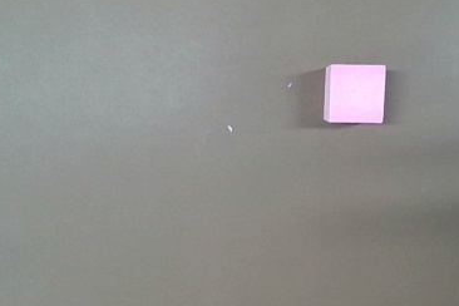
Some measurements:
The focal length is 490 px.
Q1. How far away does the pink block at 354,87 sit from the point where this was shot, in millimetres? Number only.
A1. 528

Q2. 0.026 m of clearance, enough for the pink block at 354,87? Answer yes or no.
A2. no

